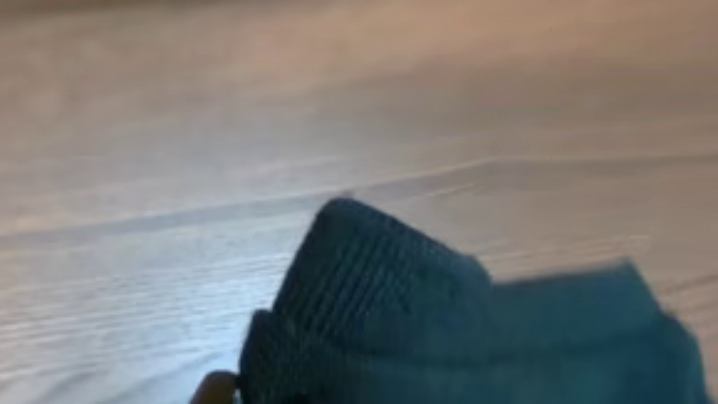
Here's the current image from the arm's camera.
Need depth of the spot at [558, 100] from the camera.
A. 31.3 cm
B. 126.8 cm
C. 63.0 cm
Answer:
C
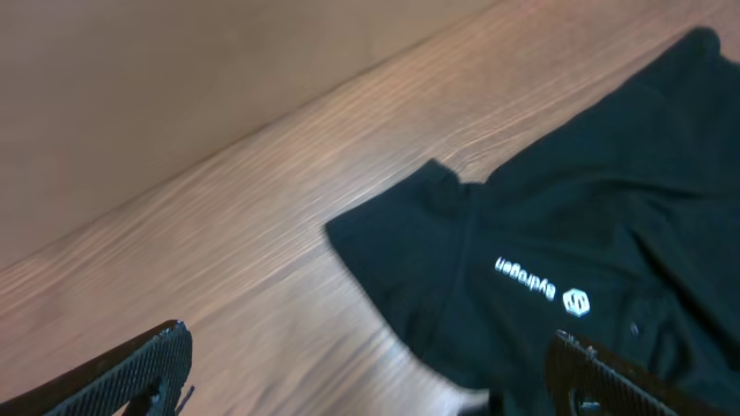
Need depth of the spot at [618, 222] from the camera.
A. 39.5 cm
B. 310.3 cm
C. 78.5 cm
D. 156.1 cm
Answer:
A
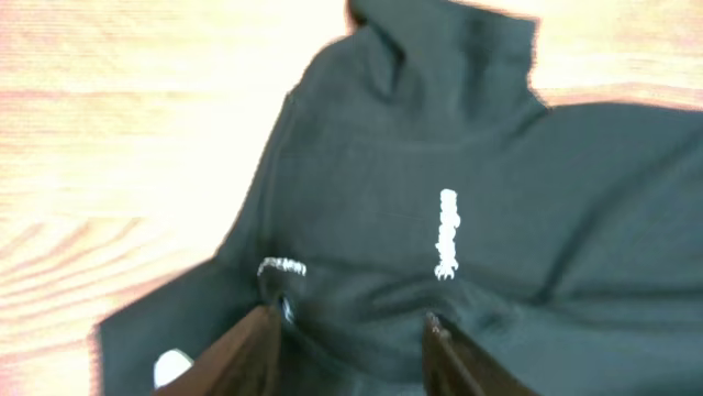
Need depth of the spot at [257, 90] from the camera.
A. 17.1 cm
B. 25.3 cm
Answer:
B
